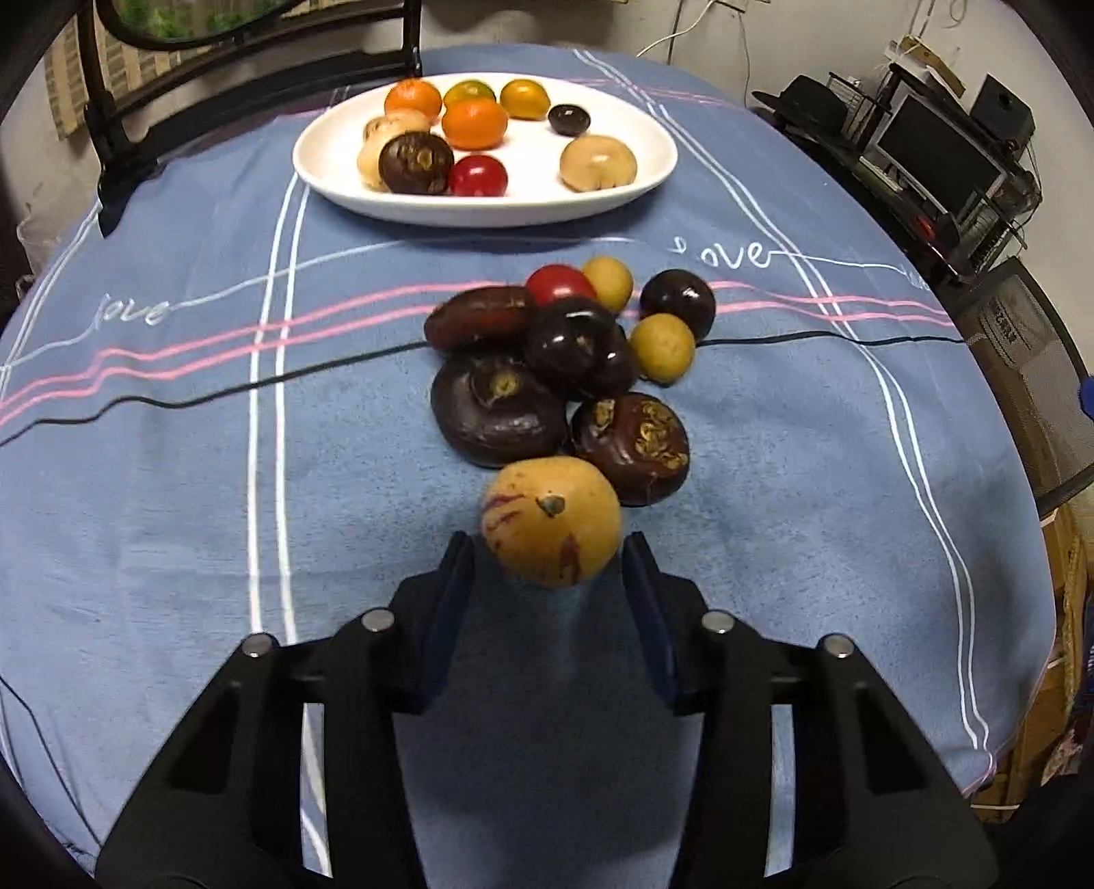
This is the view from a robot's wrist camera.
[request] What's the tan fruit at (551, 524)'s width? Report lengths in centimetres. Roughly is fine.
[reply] About 4 cm.
